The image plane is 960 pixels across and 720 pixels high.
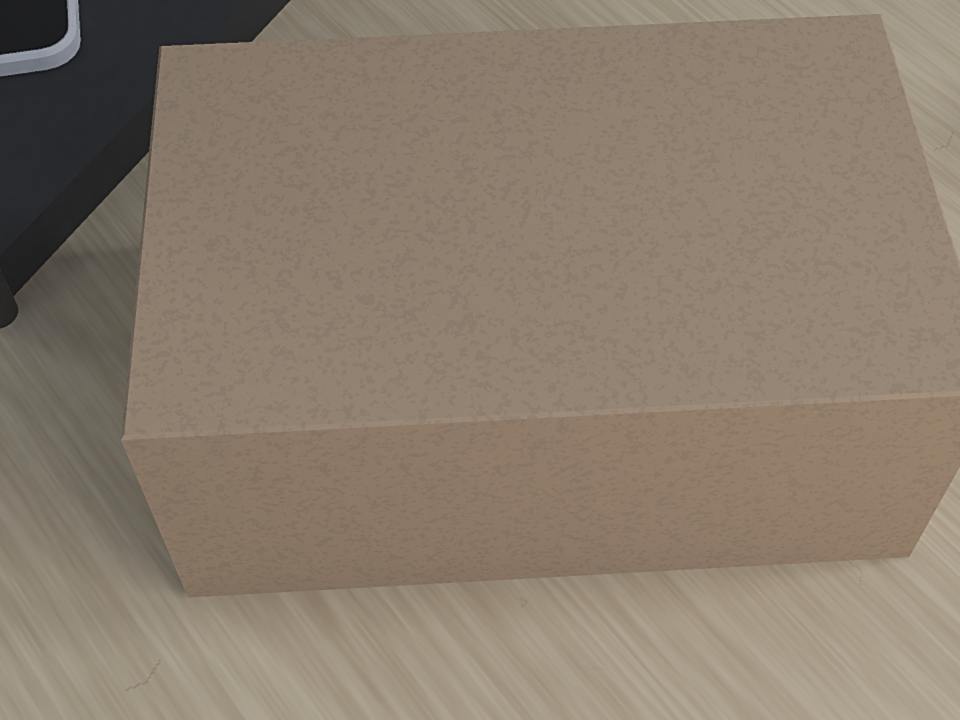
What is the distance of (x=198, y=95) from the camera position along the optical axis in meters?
0.341

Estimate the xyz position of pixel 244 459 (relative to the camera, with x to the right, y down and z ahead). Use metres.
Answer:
(-0.050, 0.021, 0.297)

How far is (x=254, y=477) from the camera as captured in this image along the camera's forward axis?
11.95 inches

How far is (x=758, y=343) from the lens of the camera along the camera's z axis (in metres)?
0.299

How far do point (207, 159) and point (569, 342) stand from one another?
0.321ft

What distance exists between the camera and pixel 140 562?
0.358 metres

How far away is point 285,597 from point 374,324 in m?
0.088

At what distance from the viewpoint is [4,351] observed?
394 millimetres

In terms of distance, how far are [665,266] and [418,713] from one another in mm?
121

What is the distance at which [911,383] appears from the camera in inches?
11.54

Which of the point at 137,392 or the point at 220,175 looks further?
the point at 220,175

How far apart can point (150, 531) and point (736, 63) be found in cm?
18.9

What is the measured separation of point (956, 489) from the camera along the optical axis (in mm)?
368

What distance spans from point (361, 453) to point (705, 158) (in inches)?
4.21

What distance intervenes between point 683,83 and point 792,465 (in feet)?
0.319

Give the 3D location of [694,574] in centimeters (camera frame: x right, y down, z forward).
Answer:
(5.4, 5.4, 35.5)

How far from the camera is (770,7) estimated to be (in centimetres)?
47.0

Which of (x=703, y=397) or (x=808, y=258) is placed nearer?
(x=703, y=397)

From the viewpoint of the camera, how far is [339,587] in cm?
35.2

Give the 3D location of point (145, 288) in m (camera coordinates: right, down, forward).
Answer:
(-0.073, -0.016, 0.308)
